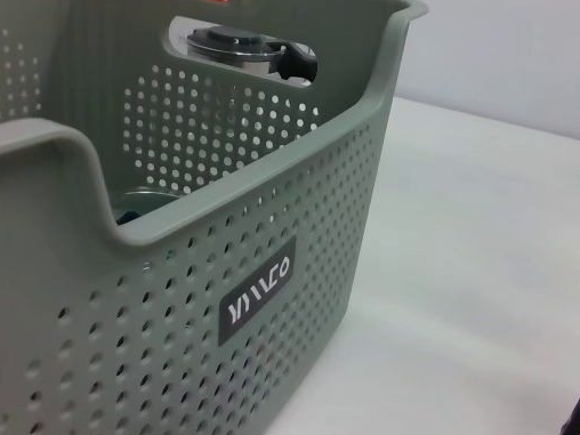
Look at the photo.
How far from the camera would you say the point at [312, 354] is? Answer in inches. 14
The point at [58, 372] — depth? Answer in inches. 7
What's the straight distance from the point at [201, 215] over to the point at [58, 372]? Answer in inches. 2
Camera-to-point at [53, 98] range? Answer in inches. 19
Judge whether the point at [32, 280] lies more than 2.6 inches away from the camera. Yes.
Let me know the depth of the point at [291, 325]. Answer in inches. 12
is the point at [272, 328] further away than 7.3 inches from cam Yes.
